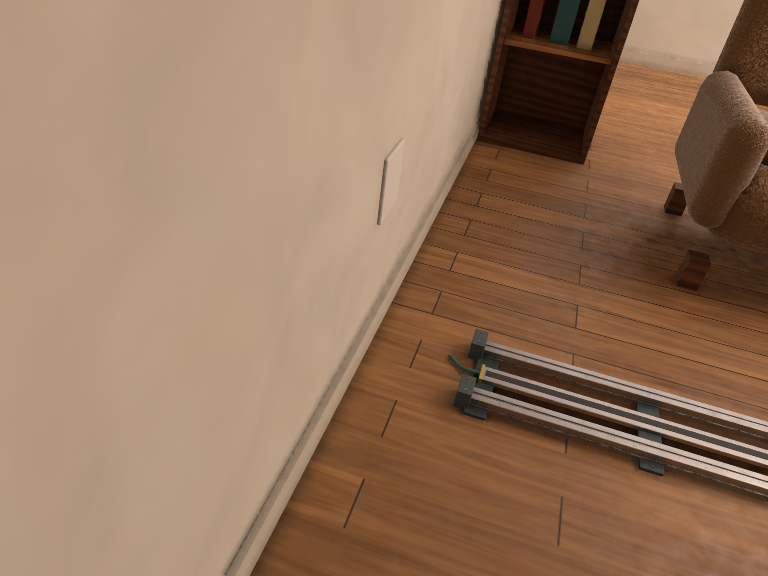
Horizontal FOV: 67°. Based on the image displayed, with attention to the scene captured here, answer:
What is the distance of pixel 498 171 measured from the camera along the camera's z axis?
2755 millimetres

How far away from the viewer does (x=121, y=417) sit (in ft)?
1.955

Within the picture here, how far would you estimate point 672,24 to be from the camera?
4440mm

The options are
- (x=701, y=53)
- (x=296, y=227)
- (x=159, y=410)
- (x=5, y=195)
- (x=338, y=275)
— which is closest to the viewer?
(x=5, y=195)

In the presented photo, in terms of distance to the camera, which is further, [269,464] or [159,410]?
[269,464]

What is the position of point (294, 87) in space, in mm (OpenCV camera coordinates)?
(-120, -268, 781)

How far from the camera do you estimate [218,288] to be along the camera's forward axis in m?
0.726

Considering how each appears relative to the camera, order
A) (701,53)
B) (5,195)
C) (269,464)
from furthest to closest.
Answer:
(701,53), (269,464), (5,195)

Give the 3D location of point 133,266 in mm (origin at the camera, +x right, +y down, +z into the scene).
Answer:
(-234, -20, 547)

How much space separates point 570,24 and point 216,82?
2.559 metres

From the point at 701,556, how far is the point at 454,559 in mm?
552

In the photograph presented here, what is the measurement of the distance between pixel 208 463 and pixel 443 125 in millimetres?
1524

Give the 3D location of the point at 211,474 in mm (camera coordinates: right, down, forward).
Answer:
(-256, 276, 867)

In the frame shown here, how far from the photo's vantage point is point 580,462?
1446mm

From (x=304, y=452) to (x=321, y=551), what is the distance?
0.681 feet

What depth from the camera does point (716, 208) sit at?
74.90 inches

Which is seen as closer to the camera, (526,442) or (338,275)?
(338,275)

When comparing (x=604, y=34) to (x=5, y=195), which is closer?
(x=5, y=195)

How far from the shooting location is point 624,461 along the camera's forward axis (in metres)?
1.463

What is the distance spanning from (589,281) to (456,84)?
847 mm

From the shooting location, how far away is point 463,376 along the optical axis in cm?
155.3

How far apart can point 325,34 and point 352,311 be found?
761 mm

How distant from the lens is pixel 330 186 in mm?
1037
